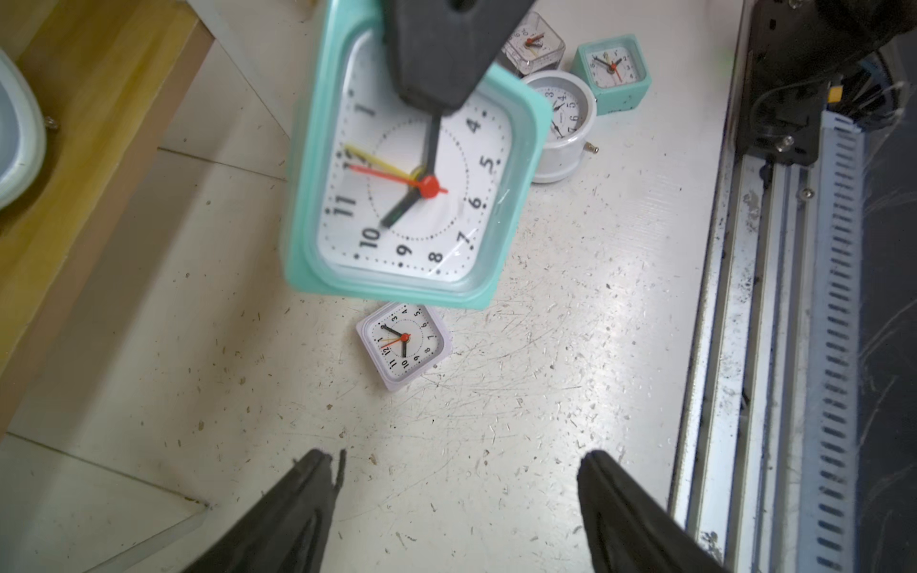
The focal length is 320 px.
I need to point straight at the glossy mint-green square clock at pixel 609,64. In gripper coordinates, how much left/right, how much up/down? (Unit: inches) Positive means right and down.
[+5.9, -5.1]
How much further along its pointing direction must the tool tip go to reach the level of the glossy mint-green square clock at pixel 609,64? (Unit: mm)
309
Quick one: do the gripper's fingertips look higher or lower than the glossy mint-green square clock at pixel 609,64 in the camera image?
lower
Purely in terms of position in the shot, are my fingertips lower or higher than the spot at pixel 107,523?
higher
